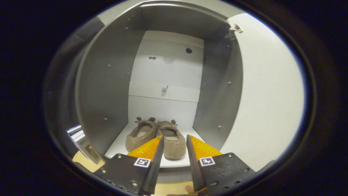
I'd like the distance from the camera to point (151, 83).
38.9 cm
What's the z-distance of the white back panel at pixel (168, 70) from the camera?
39.7 cm
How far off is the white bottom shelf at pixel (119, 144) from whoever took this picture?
20.3 cm
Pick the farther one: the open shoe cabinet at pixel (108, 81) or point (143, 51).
Point (143, 51)
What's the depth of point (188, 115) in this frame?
45.1 cm
